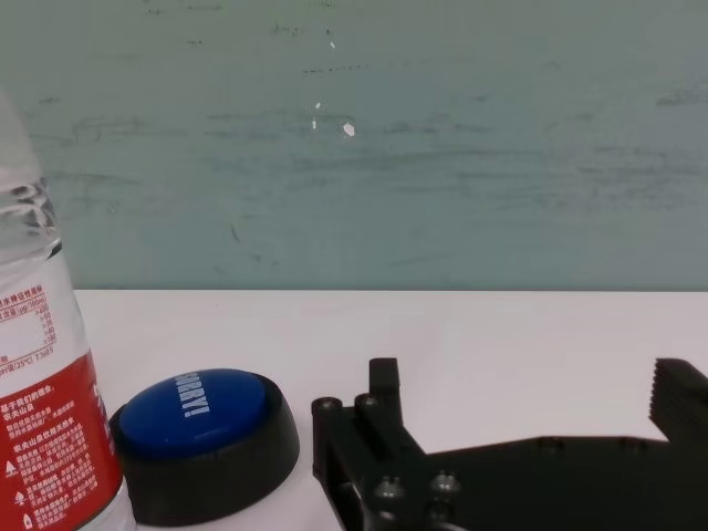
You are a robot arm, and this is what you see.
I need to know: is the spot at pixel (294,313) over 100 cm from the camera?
No
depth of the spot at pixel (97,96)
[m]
0.529 m or so.
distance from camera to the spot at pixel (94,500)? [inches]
9.0 in, roughly.
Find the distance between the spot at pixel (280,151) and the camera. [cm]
The camera is 50.3 cm from the spot at pixel (280,151).
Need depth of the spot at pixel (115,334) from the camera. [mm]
Close to 485 mm.
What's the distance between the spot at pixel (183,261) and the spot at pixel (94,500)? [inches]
13.8 in or so.
